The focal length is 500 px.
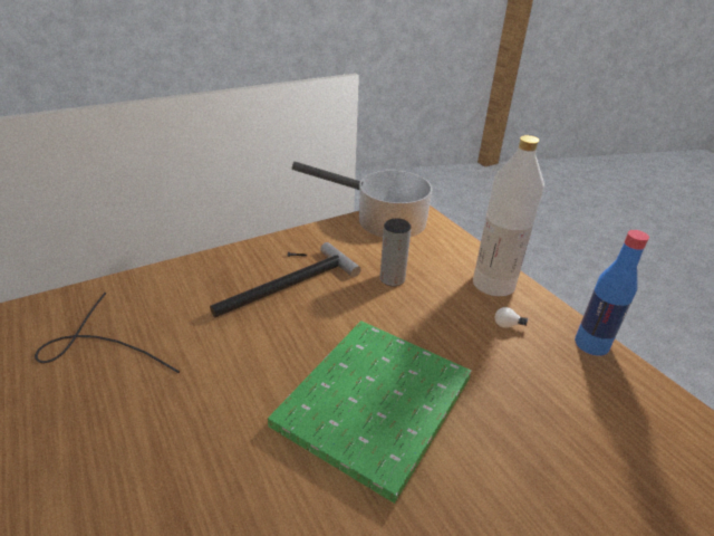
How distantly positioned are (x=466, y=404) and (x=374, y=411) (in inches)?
6.00

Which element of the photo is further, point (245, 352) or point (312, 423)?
point (245, 352)

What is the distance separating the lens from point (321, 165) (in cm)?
156.0

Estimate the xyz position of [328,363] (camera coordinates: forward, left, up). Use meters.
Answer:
(0.817, 0.046, -0.155)

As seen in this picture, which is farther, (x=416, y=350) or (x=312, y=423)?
(x=416, y=350)

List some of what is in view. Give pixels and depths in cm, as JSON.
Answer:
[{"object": "pot", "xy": [384, 190], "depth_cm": 127.3}, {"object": "can", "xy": [395, 251], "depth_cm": 96.9}, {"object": "bottle", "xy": [509, 221], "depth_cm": 91.1}]

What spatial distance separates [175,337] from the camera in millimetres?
882

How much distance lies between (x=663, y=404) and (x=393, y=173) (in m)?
0.752

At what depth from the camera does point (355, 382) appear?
78.7 cm

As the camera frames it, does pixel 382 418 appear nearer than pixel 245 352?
Yes

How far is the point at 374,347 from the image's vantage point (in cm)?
85.0

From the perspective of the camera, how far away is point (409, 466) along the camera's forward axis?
673 mm

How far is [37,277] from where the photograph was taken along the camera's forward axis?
1.296 metres

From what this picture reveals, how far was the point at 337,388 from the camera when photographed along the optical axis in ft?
2.548

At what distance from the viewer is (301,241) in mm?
1145

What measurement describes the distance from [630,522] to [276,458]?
1.542 feet

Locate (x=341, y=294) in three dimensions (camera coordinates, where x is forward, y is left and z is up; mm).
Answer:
(997, 30, -52)

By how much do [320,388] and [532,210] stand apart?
48.7 centimetres
